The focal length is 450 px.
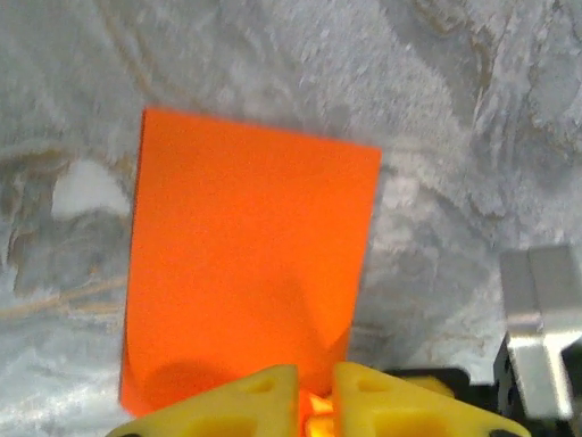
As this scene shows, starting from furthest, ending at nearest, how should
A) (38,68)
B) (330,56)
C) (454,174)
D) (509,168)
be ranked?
(509,168)
(454,174)
(330,56)
(38,68)

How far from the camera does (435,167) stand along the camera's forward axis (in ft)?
0.72

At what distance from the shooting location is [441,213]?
228 mm

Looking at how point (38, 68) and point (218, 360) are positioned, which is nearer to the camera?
point (38, 68)

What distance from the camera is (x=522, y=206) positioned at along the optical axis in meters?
0.27

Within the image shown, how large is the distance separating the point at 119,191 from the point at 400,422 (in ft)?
0.35

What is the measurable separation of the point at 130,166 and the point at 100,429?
0.283 ft

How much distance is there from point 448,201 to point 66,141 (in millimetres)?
178

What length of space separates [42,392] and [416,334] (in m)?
0.17

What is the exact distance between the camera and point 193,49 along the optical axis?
0.14 metres

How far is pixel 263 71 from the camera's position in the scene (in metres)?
0.16

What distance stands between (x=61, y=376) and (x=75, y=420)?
0.054 feet

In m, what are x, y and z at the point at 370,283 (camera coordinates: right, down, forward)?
(0.037, 0.030, 0.207)

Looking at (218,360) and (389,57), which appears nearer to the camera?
(218,360)

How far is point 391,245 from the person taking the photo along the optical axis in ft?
0.69

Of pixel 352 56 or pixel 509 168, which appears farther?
pixel 509 168

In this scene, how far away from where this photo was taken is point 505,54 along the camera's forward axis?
0.24 meters

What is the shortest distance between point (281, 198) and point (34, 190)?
0.08m

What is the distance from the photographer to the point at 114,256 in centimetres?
14.0

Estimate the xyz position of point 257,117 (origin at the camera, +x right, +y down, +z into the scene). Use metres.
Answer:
(-0.012, -0.036, 0.160)

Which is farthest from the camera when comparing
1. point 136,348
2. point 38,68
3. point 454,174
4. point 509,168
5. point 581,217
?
point 581,217

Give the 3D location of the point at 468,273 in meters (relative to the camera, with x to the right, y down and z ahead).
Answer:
(0.101, 0.031, 0.251)

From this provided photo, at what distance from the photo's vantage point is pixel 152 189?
0.14 m
